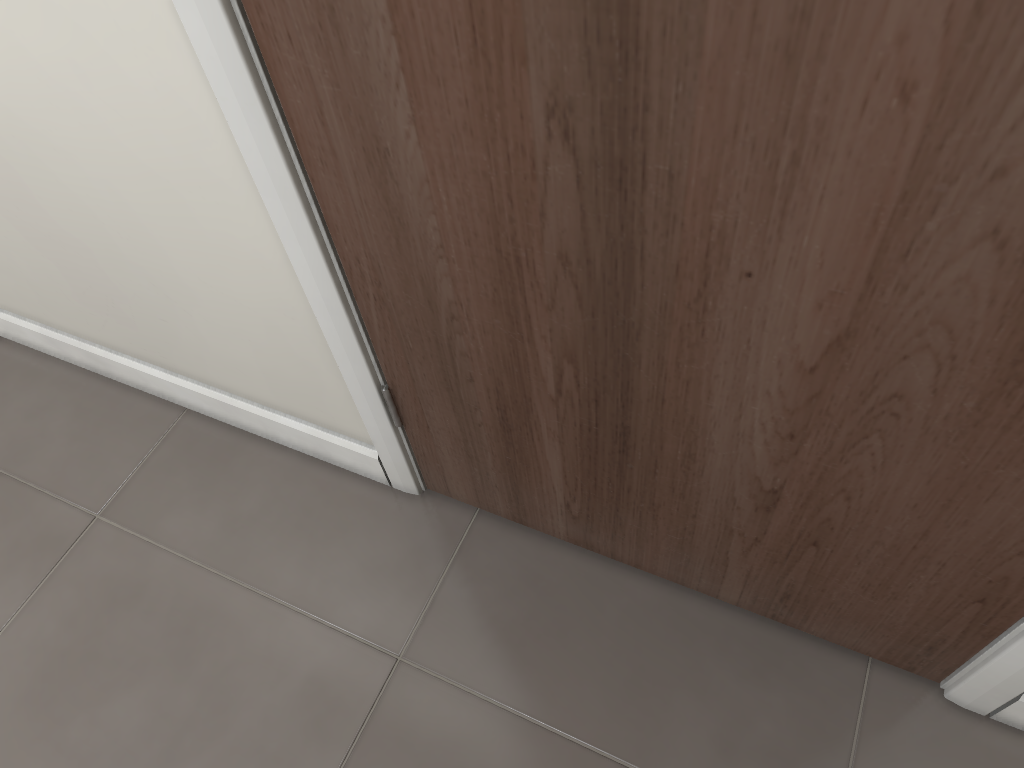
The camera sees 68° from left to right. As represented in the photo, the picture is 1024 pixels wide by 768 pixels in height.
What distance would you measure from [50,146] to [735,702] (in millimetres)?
1120

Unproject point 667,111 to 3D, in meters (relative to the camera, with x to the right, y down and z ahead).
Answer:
(0.106, -0.186, 0.516)

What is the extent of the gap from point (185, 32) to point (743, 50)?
0.480 metres

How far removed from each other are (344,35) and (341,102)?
0.219 feet

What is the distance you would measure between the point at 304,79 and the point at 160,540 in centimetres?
89.2

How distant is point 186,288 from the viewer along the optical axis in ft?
3.440

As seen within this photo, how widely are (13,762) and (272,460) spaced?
1.810 feet

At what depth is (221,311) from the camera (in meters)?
1.057

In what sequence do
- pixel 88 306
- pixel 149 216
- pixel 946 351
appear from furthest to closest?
pixel 88 306, pixel 149 216, pixel 946 351

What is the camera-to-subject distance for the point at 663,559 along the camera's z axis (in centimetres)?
106.5

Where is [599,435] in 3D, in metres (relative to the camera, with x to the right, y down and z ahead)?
(0.102, 0.060, 0.881)

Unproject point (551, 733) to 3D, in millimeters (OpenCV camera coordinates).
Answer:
(53, 469, 1011)

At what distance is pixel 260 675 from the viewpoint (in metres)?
1.096

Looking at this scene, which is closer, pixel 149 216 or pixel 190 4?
pixel 190 4

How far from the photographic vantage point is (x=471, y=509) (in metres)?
1.224

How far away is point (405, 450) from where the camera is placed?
114.9 centimetres

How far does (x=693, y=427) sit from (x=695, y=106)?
0.372 m

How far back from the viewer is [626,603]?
110.7 cm

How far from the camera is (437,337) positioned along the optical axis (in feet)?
2.849

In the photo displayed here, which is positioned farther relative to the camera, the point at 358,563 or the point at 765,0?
the point at 358,563

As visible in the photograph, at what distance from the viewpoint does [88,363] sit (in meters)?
1.458

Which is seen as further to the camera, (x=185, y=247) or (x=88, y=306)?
(x=88, y=306)

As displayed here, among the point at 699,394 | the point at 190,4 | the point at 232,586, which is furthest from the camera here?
the point at 232,586
